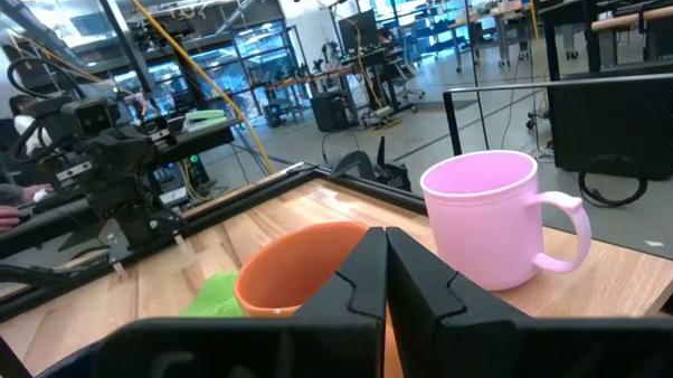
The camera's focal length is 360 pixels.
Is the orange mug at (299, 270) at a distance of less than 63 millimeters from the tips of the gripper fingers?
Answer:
No
